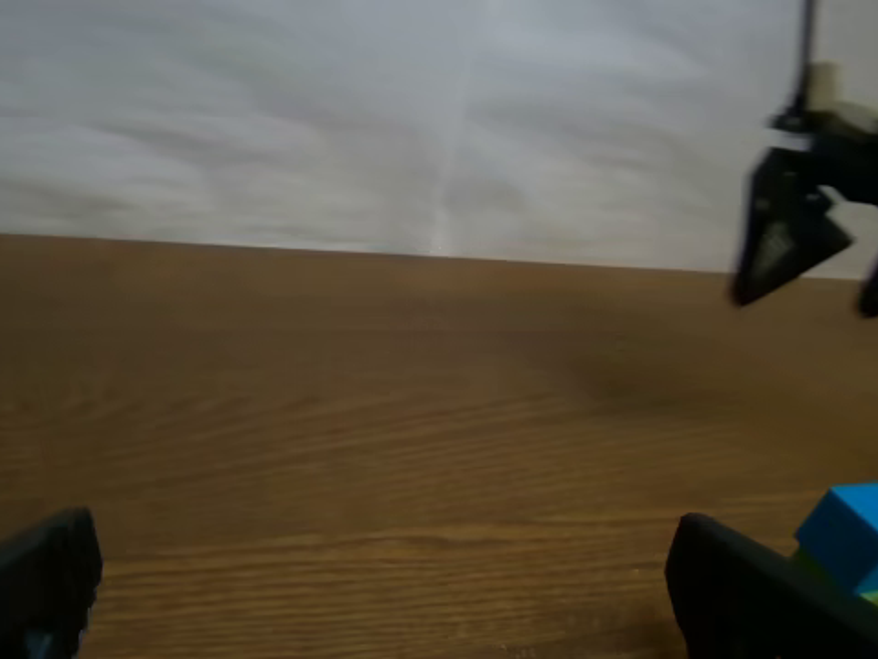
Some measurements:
remaining stroke from fingertips to the blue cube (millimeters): 107
